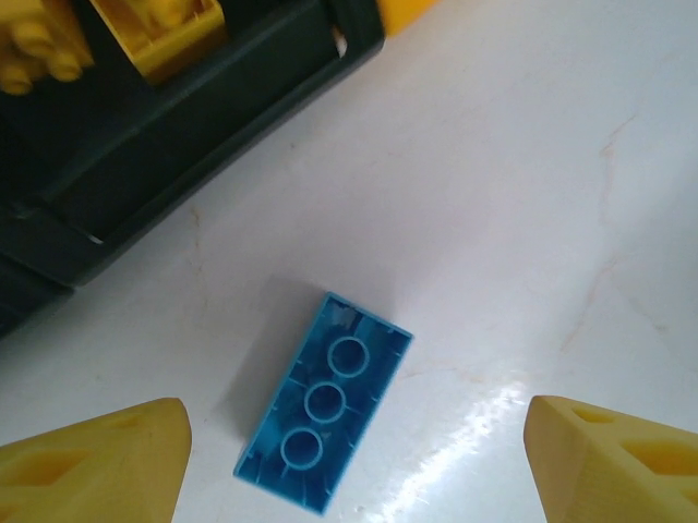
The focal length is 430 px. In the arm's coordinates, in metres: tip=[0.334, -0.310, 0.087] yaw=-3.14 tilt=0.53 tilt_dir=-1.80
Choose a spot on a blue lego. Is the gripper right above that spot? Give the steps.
Blue lego: pixel (299, 452)
Spot straight below the gripper: (337, 380)
Error right in the image ≈ -0.013 m
Error up in the image ≈ -0.023 m
Image right, in the arm's axes = (cos(yaw), sin(yaw)) = (cos(-3.14), sin(-3.14)) = (-1.000, -0.002)
Image up, in the arm's axes = (-sin(yaw), cos(yaw)) = (0.002, -1.000)
Move = error right × image right + error up × image up = -0.013 × (-1.000, -0.002) + (-0.023) × (0.002, -1.000) = (0.013, 0.023) m
Target = tip + move = (0.334, -0.310) + (0.013, 0.023) = (0.347, -0.287) m
Distance to move = √(0.013² + 0.023²) = 0.026 m
Lined up (within 0.02 m)? 0.026 ≥ 0.02, so no
